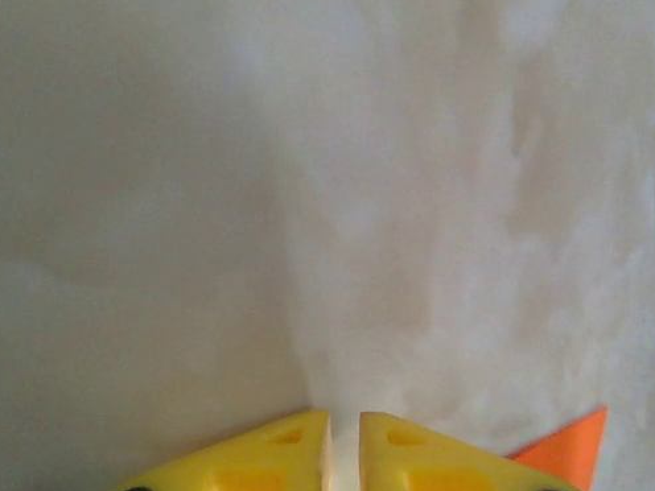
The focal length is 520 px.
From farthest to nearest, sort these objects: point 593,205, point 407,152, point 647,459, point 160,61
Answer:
point 647,459 > point 593,205 > point 407,152 > point 160,61

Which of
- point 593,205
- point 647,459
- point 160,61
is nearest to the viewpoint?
point 160,61

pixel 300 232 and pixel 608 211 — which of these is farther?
pixel 608 211

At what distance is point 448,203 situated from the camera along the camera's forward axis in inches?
4.04

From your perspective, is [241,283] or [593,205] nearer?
[241,283]

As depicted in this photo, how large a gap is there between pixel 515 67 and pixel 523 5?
0.012 m

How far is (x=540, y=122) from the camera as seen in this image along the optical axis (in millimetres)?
116

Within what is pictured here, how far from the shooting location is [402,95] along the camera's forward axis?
89 millimetres

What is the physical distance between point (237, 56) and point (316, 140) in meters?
0.017

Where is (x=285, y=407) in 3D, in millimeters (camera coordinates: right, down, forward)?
(-7, 27, 88)

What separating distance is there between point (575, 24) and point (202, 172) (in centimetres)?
9.6

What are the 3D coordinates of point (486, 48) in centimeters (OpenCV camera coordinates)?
(3.1, -3.8, 10.0)

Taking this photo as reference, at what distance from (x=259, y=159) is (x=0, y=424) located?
0.152 feet

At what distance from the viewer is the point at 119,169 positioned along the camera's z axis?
6.4 cm

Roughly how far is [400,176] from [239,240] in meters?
0.033

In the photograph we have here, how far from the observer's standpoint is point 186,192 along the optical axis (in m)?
0.070

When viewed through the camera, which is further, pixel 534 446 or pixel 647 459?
pixel 647 459

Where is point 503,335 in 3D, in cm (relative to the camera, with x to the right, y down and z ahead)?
(4.3, 2.2, 12.6)

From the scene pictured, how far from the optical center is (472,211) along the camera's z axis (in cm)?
10.8

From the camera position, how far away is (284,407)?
0.088m

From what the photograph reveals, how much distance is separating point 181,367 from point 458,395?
0.230 ft

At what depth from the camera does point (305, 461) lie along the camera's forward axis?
71 millimetres

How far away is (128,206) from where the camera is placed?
2.58 inches
